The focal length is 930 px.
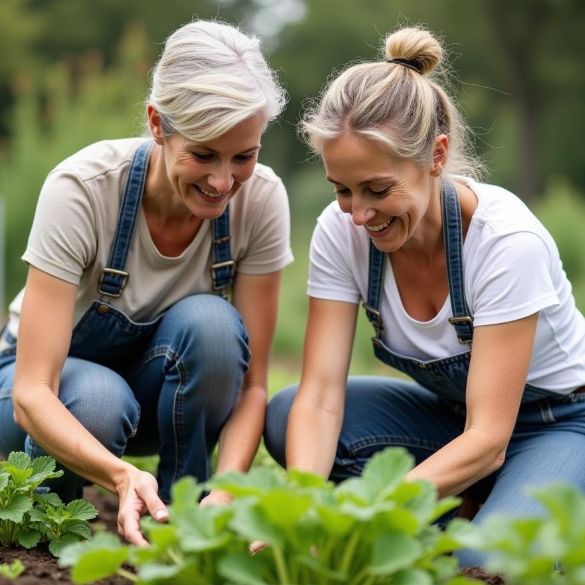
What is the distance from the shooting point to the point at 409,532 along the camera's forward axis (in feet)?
4.88

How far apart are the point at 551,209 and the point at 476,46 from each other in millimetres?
17512

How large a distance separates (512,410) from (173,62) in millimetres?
1188

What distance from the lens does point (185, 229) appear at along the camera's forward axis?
256 centimetres

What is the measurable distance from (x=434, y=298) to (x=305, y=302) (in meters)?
8.49

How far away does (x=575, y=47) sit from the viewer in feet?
74.2

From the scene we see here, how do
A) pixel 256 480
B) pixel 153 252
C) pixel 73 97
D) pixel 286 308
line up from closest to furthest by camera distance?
pixel 256 480
pixel 153 252
pixel 286 308
pixel 73 97

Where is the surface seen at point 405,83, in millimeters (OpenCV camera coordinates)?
(274, -506, 2250)

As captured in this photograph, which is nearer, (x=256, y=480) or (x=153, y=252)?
(x=256, y=480)

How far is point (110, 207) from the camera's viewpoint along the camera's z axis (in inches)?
96.8

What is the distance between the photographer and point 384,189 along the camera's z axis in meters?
2.20

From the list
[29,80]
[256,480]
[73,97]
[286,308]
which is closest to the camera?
[256,480]

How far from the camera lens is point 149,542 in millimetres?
2221

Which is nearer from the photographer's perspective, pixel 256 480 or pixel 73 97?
pixel 256 480

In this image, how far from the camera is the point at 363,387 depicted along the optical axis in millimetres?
2772

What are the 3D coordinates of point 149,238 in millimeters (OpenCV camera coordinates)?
(-387, -145, 2509)

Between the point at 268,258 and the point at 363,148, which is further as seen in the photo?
the point at 268,258

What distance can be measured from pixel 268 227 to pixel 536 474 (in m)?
0.97

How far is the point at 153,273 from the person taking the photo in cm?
256

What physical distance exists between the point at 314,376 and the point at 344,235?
392 millimetres

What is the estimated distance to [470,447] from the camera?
2.09 meters

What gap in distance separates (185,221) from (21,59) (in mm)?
21697

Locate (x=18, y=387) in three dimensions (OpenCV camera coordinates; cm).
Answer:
(-67, 23, 226)
